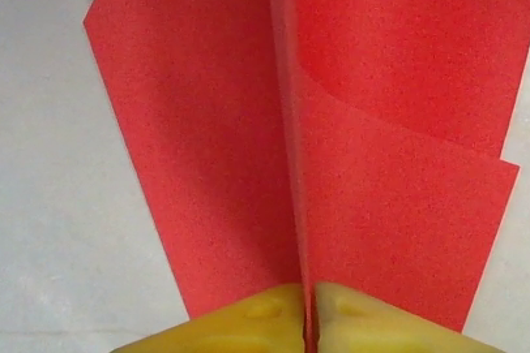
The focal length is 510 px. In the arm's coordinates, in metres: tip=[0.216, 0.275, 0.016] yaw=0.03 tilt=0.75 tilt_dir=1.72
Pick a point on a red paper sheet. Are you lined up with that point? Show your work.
Red paper sheet: pixel (411, 9)
Where the gripper would land if it went straight down: (314, 307)
Offset right in the image ≈ 0.021 m
Offset up in the image ≈ 0.060 m
Image right, in the arm's axes = (cos(yaw), sin(yaw)) = (cos(0.03), sin(0.03)) = (1.000, 0.030)
Image up, in the arm's axes = (-sin(yaw), cos(yaw)) = (-0.030, 1.000)
Move = offset right · image right + offset up · image up = 0.021 · (1.000, 0.030) + 0.060 · (-0.030, 1.000) = (0.019, 0.061) m
Goal = tip + move = (0.216, 0.275) + (0.019, 0.061) = (0.235, 0.336) m
Length of the move = √(0.019² + 0.061²) = 0.064 m
Lined up (within 0.02 m)? 0.064 ≥ 0.02, so no
